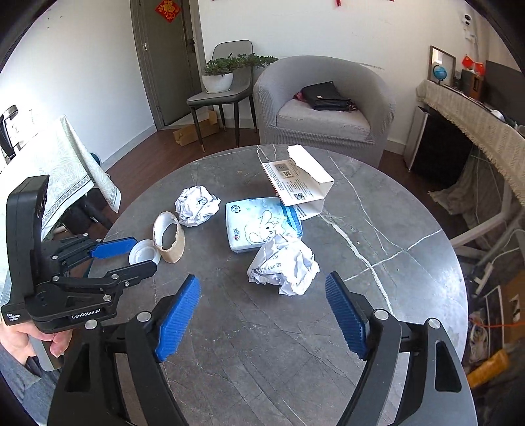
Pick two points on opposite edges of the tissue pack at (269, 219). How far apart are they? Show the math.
Physical size: about 7.5 cm
Endpoints: (226, 229), (297, 214)
Size in the image = sqrt((297 - 226)^2 + (229 - 214)^2) = 73 px
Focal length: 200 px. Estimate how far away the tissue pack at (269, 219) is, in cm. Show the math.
Distance = focal length * physical size / size in the image = 200 * 7.5 / 73 = 20.5 cm
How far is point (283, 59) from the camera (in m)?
0.991
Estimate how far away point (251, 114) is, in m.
1.571
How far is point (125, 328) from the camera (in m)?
0.060
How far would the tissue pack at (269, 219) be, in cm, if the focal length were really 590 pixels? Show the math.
Distance = focal length * physical size / size in the image = 590 * 7.5 / 73 = 60.6 cm
